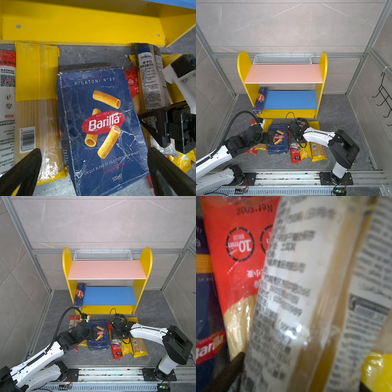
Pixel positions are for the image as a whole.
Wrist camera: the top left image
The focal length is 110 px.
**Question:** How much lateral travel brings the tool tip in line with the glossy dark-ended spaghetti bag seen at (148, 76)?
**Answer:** Right: 138 mm.

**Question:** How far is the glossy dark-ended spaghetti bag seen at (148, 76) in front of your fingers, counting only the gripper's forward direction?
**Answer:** 202 mm.

